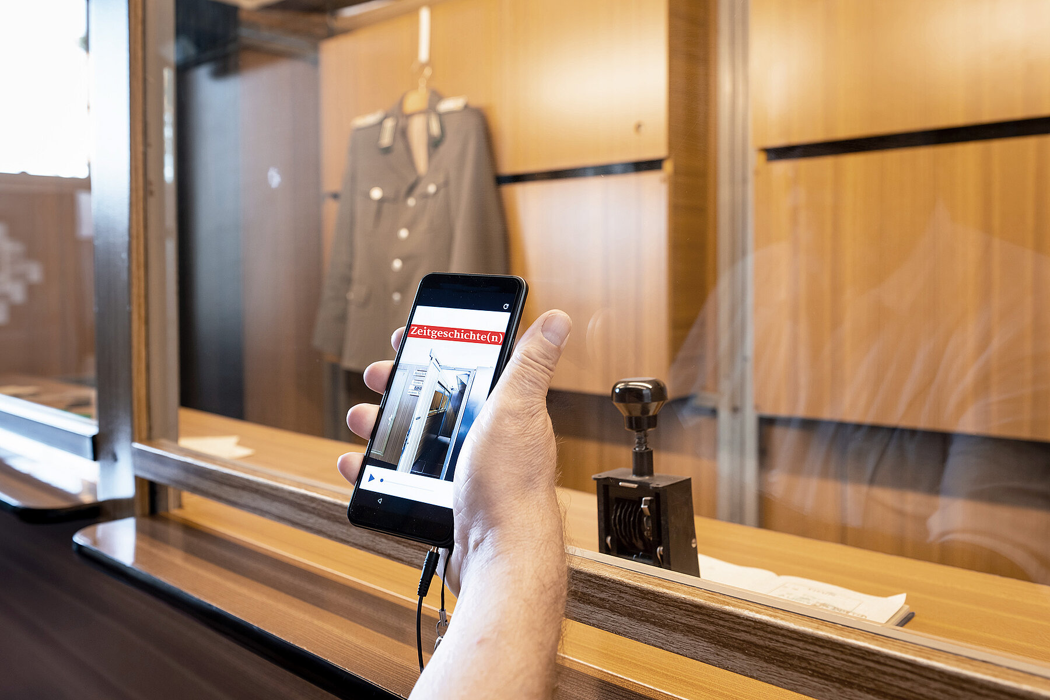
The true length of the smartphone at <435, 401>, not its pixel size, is 140 mm.
